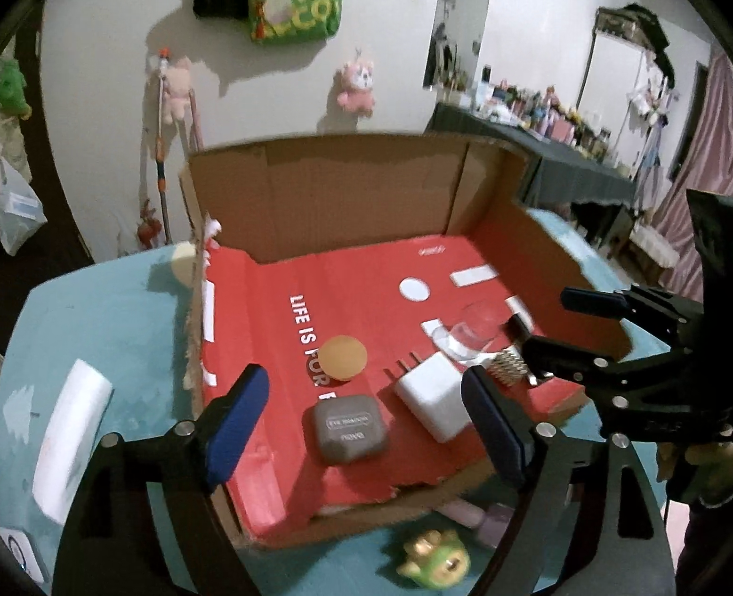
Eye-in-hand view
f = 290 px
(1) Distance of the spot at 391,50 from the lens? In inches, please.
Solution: approximately 35.0in
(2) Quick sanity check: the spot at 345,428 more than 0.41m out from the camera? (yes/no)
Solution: no
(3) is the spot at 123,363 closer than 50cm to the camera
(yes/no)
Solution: yes
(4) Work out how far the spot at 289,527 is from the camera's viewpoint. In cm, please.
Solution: approximately 13.2cm
